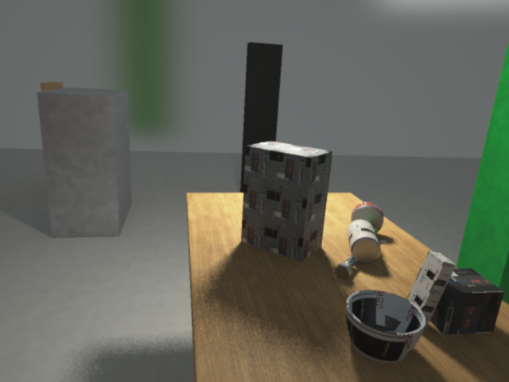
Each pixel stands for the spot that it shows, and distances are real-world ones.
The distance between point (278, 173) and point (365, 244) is 25.1 centimetres.
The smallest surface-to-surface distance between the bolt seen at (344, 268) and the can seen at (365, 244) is 1.5 centimetres.
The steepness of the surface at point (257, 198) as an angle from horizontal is 90 degrees.
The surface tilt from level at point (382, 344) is 79 degrees.
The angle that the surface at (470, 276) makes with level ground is 0 degrees.
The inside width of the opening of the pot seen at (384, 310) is 11.0 centimetres.
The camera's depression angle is 17 degrees.
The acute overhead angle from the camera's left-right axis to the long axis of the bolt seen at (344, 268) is 58 degrees.
